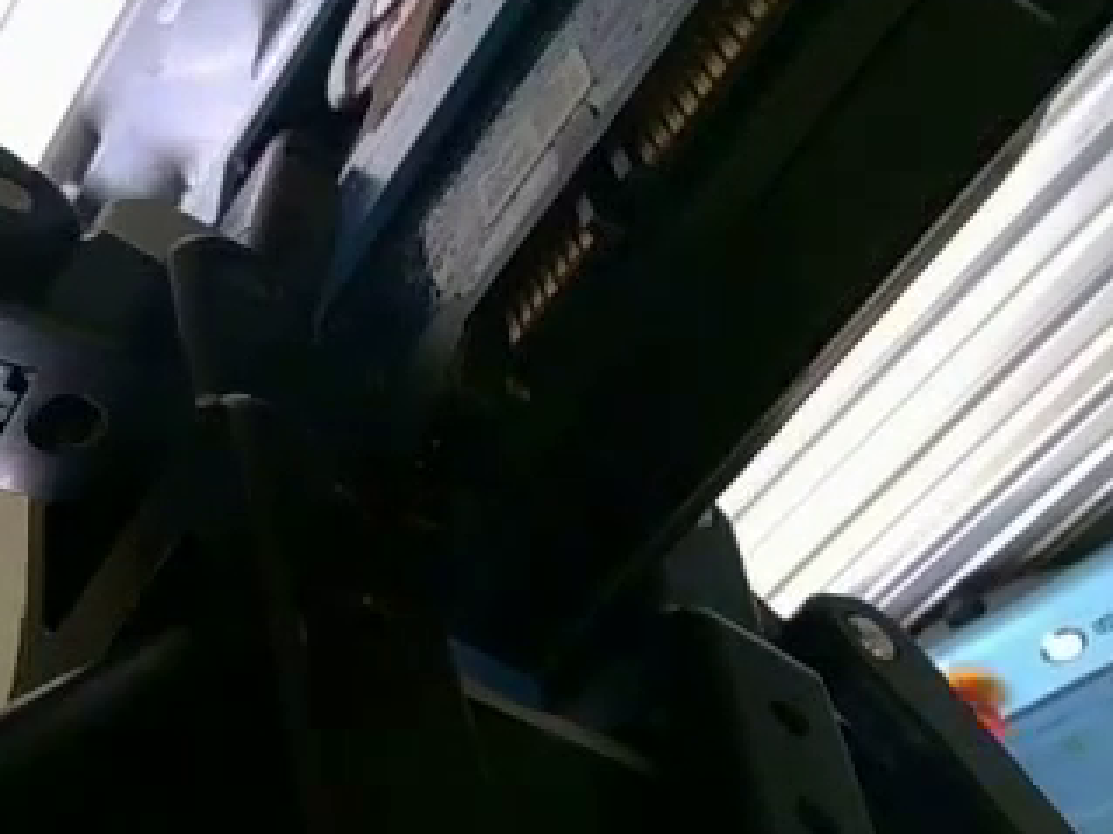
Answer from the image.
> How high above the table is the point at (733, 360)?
35 centimeters
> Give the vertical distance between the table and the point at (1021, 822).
37 centimeters
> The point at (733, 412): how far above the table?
36 centimeters
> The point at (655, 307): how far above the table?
35 centimeters
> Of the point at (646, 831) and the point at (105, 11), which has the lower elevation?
the point at (105, 11)
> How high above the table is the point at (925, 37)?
35 centimeters
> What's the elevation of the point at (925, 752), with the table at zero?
37 centimeters
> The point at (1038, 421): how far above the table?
0 centimeters
